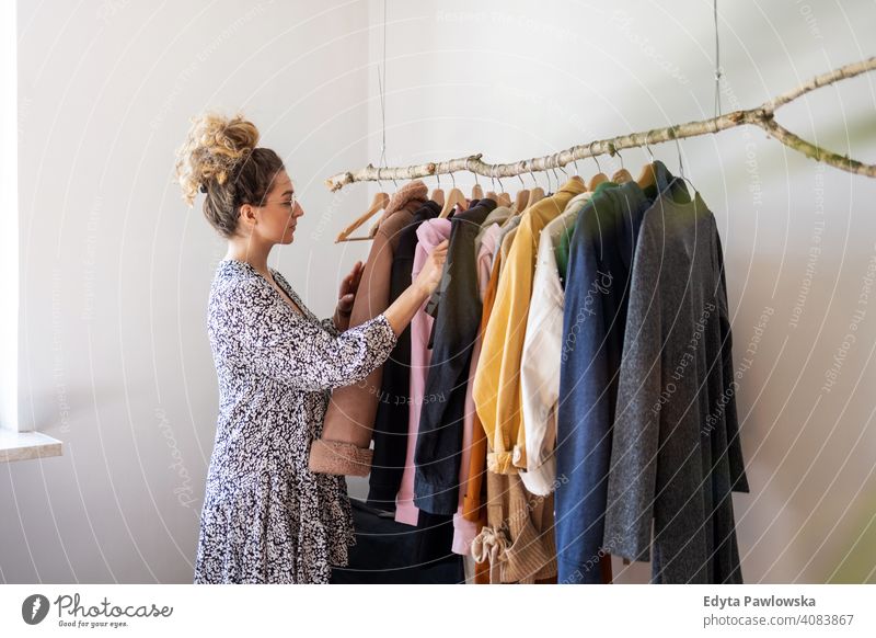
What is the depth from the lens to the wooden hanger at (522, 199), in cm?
175.3
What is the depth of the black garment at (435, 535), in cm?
171.1
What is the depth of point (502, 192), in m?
1.828
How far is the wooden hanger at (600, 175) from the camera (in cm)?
169.5
